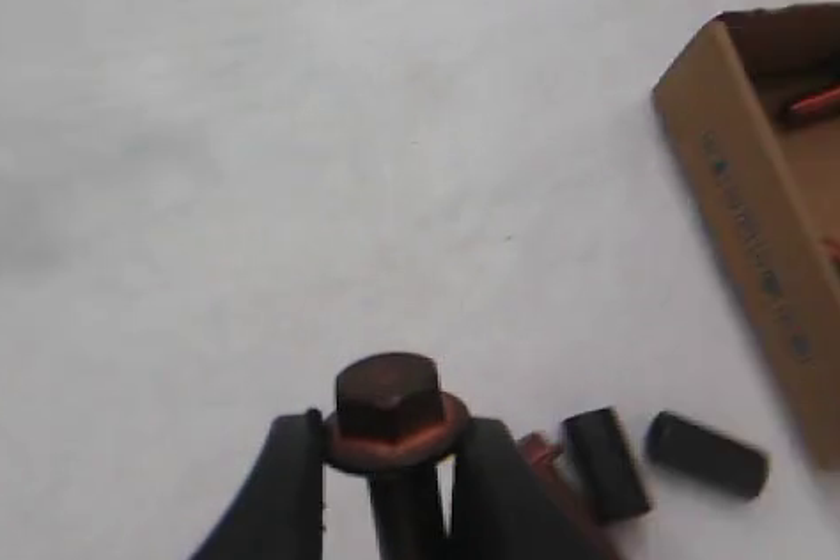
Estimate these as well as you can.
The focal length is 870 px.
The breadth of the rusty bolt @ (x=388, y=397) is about 1.3 cm.
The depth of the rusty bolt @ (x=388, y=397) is 10.9 cm.
